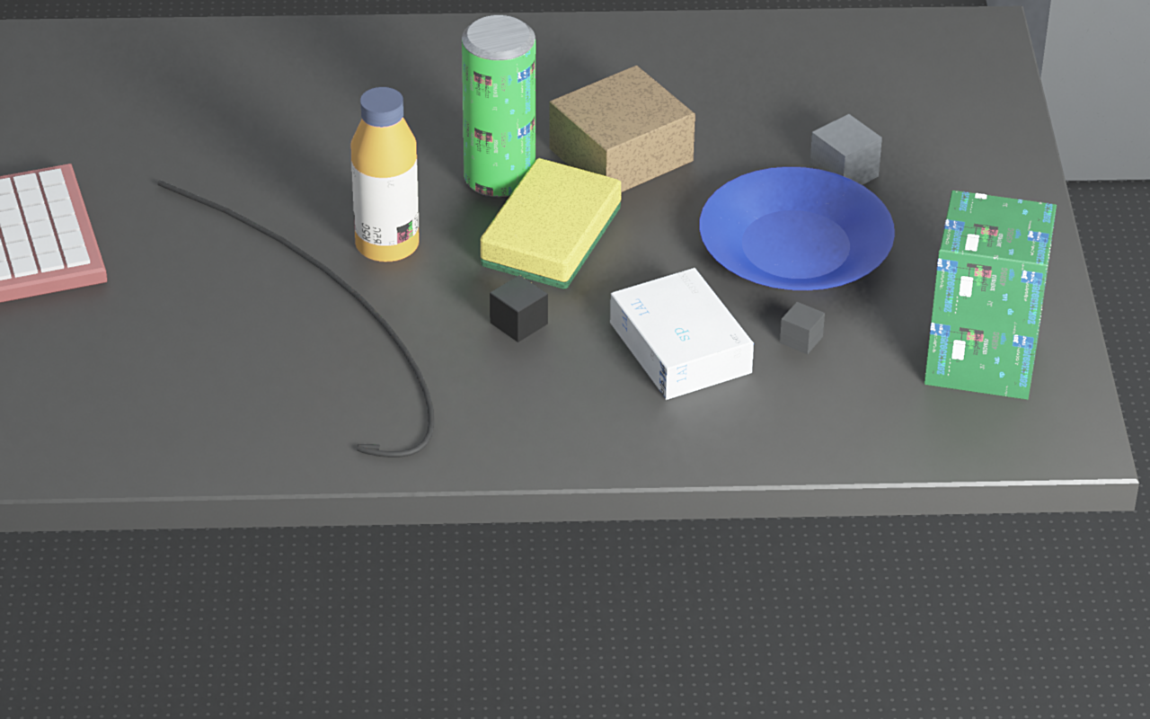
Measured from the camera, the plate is 2.4 m away.
